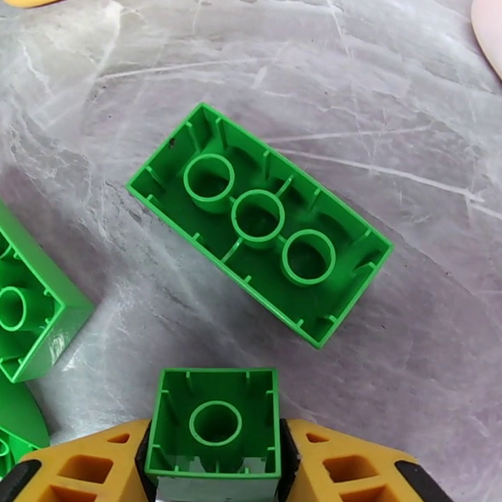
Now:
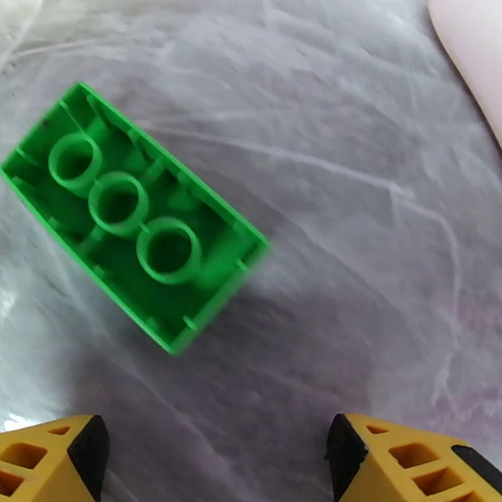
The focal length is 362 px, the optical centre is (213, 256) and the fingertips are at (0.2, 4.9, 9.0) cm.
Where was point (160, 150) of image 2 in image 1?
[295, 166]
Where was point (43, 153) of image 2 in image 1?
[169, 170]
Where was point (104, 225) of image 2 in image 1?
[249, 237]
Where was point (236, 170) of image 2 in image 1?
[342, 185]
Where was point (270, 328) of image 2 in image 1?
[381, 324]
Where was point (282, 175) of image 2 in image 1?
[380, 187]
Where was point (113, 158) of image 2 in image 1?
[239, 176]
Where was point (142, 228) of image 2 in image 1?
[280, 239]
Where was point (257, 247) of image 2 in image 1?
[380, 252]
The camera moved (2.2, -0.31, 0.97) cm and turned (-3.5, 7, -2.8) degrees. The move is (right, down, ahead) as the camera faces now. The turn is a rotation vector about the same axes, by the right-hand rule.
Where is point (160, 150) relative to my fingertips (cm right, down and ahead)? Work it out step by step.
Same point in image 1: (295, 166)
Lens distortion: small
Without the rotation = (295, 166) rotated by (3.5, -7, 2.8) degrees = (255, 147)
Shift in x = 255 − 160 = 95 px
Pixels from centre = 255 − 213 = 42 px
Depth = (focal length × move right − pixels from centre × move ahead) ÷ shift = (362 × 2.2 − 42 × 0.97) ÷ 95 = (796.4 − 40.74) ÷ 95 = 755.66 ÷ 95 = 8.0 cm
Right of the camera = (x − centre x) × depth ÷ focal length = (160 − 213) × 8.0 ÷ 362 = -1.2 cm
Down from the camera = (y − centre y) × depth ÷ focal length = (150 − 256) × 8.0 ÷ 362 = -2.3 cm
Offset = (right, down, depth) − fingertips = (-1.2, -2.3, 8.0) − (0.2, 4.9, 9.0) = (-1.4, -7.2, -1.0) cm
Would the fingertips close on that exact spot? no
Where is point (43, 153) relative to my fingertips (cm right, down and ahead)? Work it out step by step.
Same point in image 1: (169, 170)
Lens distortion: too large to triangulate
Depth by eye ≈ 8.4 cm
Right of the camera ≈ -4.5 cm
Down from the camera ≈ -2.7 cm
Offset = (right, down, depth) − fingertips = (-4.5, -2.7, 8.4) − (0.2, 4.9, 9.0) = (-4.7, -7.6, -0.6) cm
Would the fingertips close on that exact spot? no
